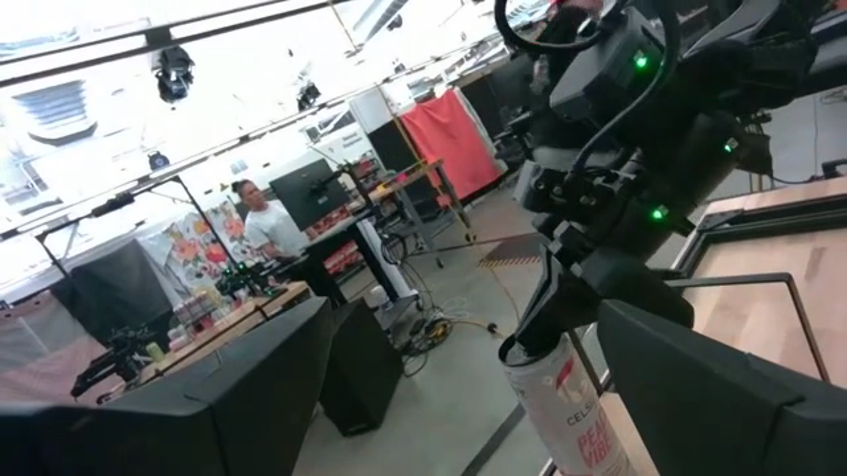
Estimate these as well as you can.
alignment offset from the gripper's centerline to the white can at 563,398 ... right: 9.5 cm, down: 17.3 cm
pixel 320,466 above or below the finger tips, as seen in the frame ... below
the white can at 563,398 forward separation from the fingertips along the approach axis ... 17.6 cm
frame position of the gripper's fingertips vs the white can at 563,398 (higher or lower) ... higher
